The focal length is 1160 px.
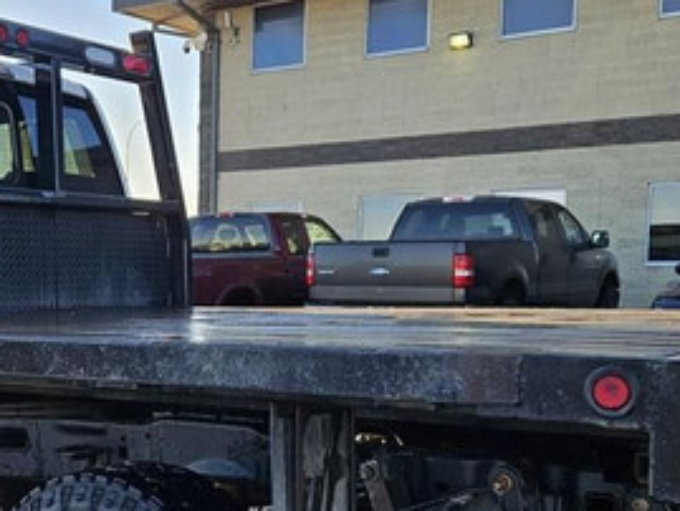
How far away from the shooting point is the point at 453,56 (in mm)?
19836

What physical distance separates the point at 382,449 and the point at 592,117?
1649 centimetres

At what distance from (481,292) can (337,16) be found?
9.14m

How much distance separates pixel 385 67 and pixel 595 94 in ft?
11.5

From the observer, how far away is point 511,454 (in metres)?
2.82

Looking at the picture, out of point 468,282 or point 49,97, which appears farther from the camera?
point 468,282

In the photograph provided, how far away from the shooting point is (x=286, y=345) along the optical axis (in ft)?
8.53

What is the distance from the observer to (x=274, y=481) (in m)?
2.75

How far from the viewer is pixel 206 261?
50.6ft

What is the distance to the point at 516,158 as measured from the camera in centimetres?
1929

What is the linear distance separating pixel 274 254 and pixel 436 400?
43.2 feet

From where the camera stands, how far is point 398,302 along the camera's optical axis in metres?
12.7

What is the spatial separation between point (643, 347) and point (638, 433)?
0.36 meters

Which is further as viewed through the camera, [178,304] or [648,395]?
[178,304]

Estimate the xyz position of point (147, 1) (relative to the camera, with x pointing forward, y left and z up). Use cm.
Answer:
(2113, 346, 453)

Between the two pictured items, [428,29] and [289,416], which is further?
[428,29]

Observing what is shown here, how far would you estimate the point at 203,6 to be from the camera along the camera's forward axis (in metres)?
21.5

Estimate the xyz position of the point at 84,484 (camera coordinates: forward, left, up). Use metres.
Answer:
(3.06, 0.69, -0.62)

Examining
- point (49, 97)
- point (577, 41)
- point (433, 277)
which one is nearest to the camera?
point (49, 97)

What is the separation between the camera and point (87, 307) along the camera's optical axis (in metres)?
5.15

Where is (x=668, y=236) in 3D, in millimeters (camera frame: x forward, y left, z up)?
(18250, -4775, 228)

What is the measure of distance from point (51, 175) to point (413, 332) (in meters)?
2.53

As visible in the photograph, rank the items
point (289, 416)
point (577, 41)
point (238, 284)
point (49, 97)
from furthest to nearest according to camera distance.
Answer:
1. point (577, 41)
2. point (238, 284)
3. point (49, 97)
4. point (289, 416)
